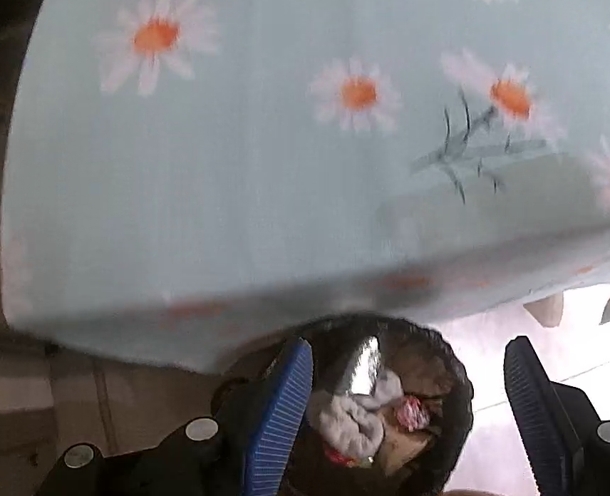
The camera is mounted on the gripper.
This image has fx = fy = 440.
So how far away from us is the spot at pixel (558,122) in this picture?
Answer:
About 18.4 cm
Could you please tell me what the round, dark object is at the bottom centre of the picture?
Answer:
It is a black-lined trash bin with some rubbish inside.
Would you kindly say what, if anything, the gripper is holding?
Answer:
Nothing; it's empty.
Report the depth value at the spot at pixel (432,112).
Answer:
About 18.1 cm
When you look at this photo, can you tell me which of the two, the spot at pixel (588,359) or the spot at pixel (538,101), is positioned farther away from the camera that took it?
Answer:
The spot at pixel (588,359)
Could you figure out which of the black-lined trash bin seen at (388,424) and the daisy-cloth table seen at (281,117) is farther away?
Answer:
The black-lined trash bin
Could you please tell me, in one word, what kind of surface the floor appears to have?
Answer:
Tiled
